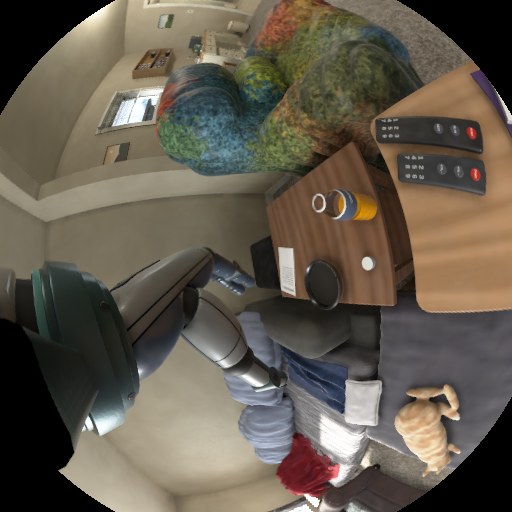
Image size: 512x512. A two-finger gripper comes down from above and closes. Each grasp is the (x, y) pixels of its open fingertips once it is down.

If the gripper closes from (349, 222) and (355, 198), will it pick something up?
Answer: No

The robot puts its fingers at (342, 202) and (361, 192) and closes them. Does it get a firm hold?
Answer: Yes

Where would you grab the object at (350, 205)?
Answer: [[347, 185], [349, 224]]

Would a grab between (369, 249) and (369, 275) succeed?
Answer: Yes

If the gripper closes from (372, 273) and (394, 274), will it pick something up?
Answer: No

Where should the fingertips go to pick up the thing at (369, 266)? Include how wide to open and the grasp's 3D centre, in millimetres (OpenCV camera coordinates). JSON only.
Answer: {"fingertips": [[366, 252], [373, 273]], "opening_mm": 56, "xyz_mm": [287, 17, 379]}

